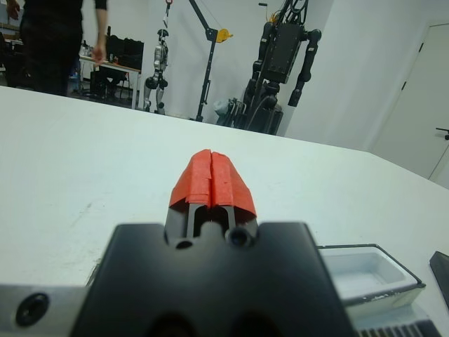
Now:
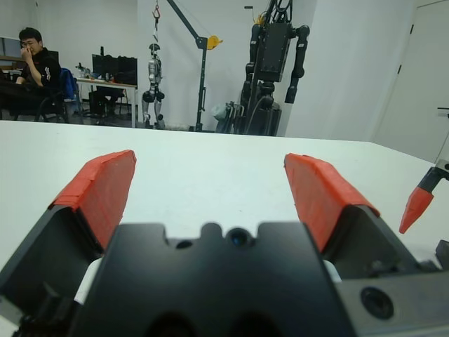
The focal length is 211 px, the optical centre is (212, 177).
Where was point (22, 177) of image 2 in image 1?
[18, 145]
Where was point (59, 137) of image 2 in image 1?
[58, 111]
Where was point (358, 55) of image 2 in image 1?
[365, 67]
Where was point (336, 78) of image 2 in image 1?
[341, 86]
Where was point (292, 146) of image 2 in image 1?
[291, 147]
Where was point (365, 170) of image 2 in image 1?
[361, 178]
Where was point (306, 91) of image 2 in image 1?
[311, 96]
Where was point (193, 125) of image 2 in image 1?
[194, 117]
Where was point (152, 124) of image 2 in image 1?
[152, 111]
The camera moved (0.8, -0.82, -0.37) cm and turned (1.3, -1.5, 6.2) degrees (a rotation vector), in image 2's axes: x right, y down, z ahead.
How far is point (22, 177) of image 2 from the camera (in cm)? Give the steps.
In image 1: (18, 145)
Lens distortion: small
Without the rotation = (18, 145) rotated by (-1.3, 1.5, -6.2) degrees = (26, 171)
Parallax in y = 171 − 177 = -6 px, too small to triangulate
Depth ≈ 29.2 cm
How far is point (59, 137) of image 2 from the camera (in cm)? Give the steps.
In image 1: (58, 111)
Lens distortion: small
Without the rotation = (58, 111) rotated by (-1.3, 1.5, -6.2) degrees = (61, 134)
Parallax in y = 134 − 137 = -3 px, too small to triangulate
Depth ≈ 49.4 cm
